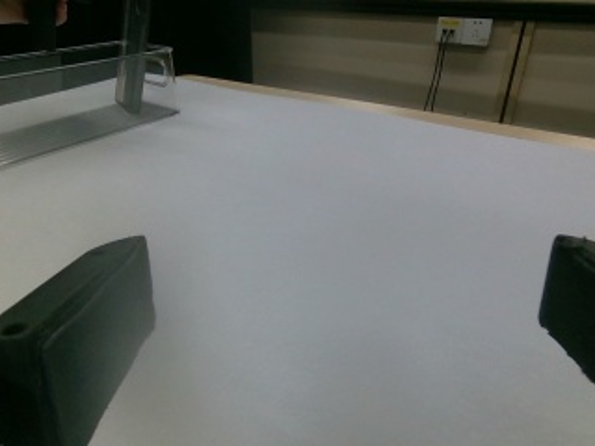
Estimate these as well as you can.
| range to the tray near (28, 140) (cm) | 37 |
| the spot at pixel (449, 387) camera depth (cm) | 16 |
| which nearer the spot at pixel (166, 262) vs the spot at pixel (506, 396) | spot at pixel (506, 396) |
